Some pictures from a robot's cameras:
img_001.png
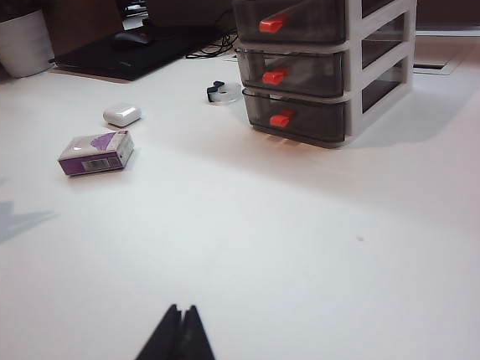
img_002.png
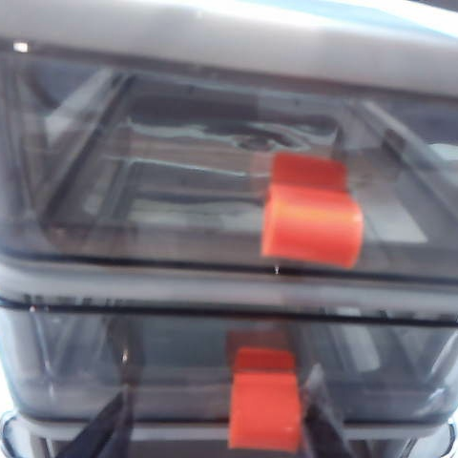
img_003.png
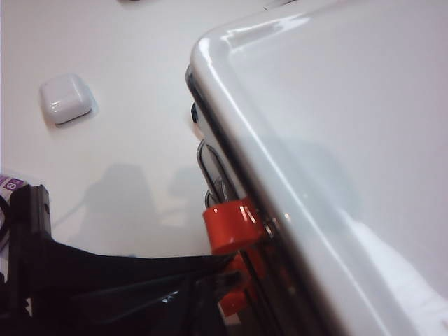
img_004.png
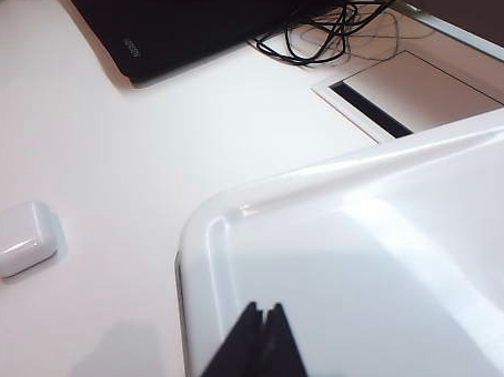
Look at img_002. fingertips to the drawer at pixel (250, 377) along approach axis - 15 millimeters.
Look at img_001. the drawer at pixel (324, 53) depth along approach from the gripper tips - 297 millimeters.
